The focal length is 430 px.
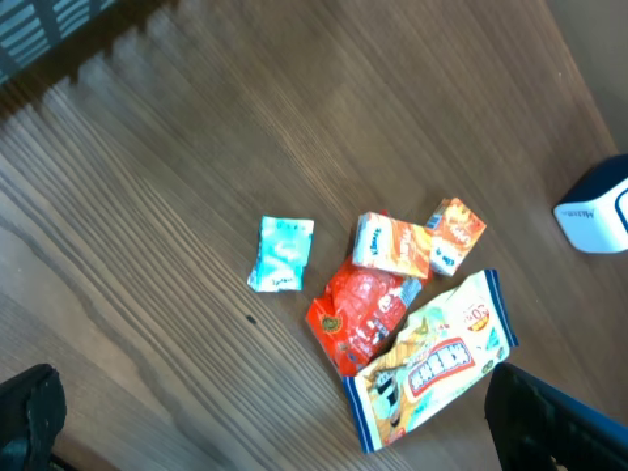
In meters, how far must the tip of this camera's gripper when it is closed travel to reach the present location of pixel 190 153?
0.33

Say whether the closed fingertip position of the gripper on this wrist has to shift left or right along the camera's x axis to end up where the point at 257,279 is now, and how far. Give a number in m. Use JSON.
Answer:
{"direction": "left", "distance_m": 0.045}

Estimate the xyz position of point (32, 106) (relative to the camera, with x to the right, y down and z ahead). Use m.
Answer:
(-0.232, -0.106, 0.328)

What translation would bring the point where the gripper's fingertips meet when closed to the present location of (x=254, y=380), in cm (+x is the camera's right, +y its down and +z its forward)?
(-5.3, 11.6, 34.3)

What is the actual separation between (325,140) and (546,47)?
32.1 centimetres

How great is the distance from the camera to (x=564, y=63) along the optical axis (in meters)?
0.56

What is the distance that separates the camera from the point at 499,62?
1.699 ft

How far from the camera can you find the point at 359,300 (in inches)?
17.10

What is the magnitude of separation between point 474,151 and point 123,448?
0.50 meters

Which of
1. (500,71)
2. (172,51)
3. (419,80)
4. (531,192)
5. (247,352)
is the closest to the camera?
(172,51)

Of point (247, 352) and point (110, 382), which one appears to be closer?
point (110, 382)

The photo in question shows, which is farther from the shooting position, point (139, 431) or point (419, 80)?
point (419, 80)

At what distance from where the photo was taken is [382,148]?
0.47 metres

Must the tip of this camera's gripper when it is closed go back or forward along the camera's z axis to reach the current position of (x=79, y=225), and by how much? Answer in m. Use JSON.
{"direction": "forward", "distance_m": 0.258}

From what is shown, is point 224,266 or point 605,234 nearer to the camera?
point 224,266

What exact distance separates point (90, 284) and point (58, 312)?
36 millimetres

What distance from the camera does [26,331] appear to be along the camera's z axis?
344 millimetres

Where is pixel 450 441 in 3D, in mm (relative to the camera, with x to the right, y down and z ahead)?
(173, 264, 558)

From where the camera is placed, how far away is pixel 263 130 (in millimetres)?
411

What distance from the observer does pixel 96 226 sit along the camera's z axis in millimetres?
358

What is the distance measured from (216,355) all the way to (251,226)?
13.3cm

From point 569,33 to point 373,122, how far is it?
0.984 feet

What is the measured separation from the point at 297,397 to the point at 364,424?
8.2cm

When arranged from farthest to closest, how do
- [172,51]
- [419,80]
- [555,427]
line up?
[419,80] → [172,51] → [555,427]

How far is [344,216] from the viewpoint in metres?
0.46

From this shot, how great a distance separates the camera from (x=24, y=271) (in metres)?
0.34

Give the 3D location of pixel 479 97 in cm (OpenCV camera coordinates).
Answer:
(19.1, -16.1, 51.3)
